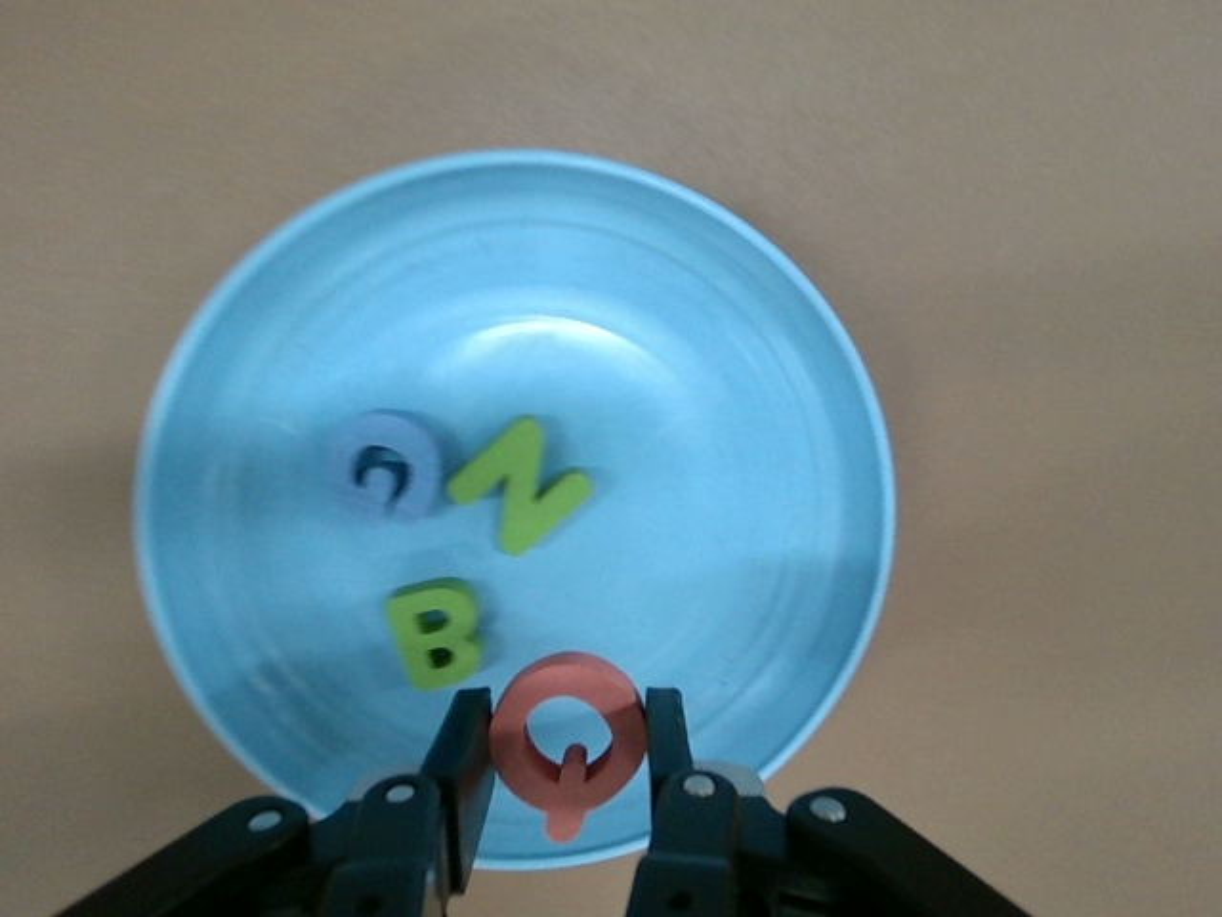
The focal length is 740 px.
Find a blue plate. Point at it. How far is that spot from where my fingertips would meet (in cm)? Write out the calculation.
Where the fingertips would meet: at (566, 730), depth ≈ 16.4 cm
Blue plate: at (472, 291), depth ≈ 19.8 cm
Ahead = object depth - fingertip depth = 19.8 - 16.4 = 3.4 cm
Right of the fingertips ≈ -2.7 cm
Down from the fingertips ≈ -10.5 cm
Straight-line distance = √(ahead² + right² + down²) = √(3.4² + (-2.7)² + (-10.5)²) = 11.4 cm
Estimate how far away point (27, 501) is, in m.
0.201
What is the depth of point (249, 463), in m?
0.198
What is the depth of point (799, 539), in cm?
21.8
